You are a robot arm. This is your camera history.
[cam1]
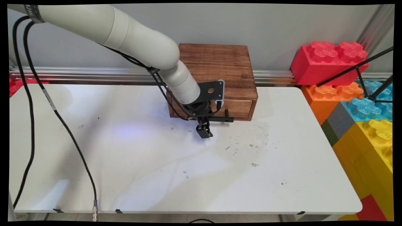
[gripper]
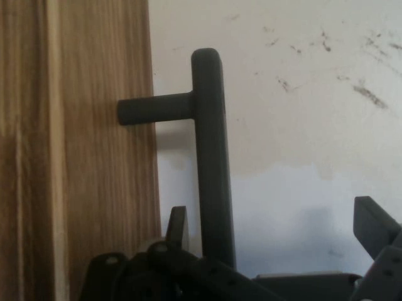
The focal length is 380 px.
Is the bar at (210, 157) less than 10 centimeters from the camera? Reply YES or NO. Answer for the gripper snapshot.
NO

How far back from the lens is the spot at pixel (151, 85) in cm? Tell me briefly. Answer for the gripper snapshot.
About 26.5 centimeters.

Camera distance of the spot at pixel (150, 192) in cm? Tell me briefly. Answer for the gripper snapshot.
Somewhere near 24.2 centimeters.

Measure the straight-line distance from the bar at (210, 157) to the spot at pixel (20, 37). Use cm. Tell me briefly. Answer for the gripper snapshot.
approx 9.3 centimeters

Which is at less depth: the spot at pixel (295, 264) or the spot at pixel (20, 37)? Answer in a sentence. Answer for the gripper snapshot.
The spot at pixel (20, 37) is closer to the camera.

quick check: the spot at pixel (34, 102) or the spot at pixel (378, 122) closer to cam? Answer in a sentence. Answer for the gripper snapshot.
The spot at pixel (34, 102) is closer to the camera.

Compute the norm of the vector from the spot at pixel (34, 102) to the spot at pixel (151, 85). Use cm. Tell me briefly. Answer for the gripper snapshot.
About 13.3 centimeters, straight-line.

